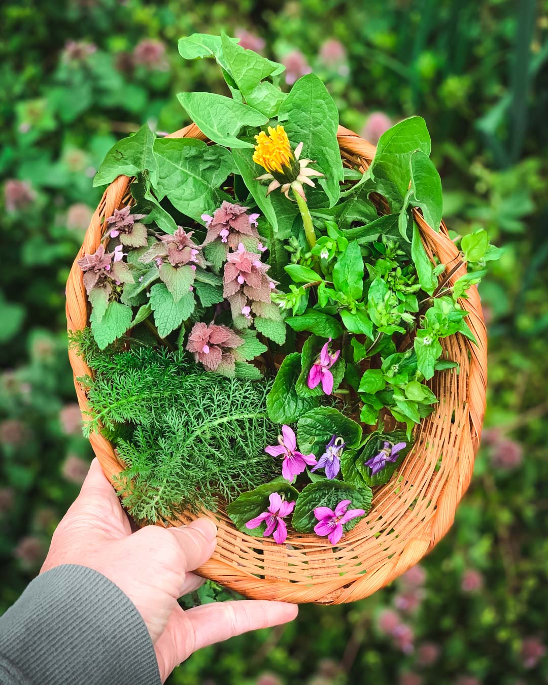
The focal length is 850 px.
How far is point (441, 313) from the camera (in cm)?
38.2
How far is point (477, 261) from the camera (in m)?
0.389
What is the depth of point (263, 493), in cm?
40.8
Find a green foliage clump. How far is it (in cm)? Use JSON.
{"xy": [178, 430], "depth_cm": 40.2}
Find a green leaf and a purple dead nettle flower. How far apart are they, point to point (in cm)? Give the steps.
Green leaf: at (315, 129), depth ≈ 40.8 cm
Purple dead nettle flower: at (246, 283), depth ≈ 39.0 cm
Offset in the image plane ≈ 8.3 cm
Depth offset = 40.8 - 39.0 = 1.8 cm
Straight-line distance = √(offset in the image plane² + depth offset²) = √(8.3² + 1.8²) = 8.5 cm
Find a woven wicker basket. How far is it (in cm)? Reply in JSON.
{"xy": [395, 501], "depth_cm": 43.1}
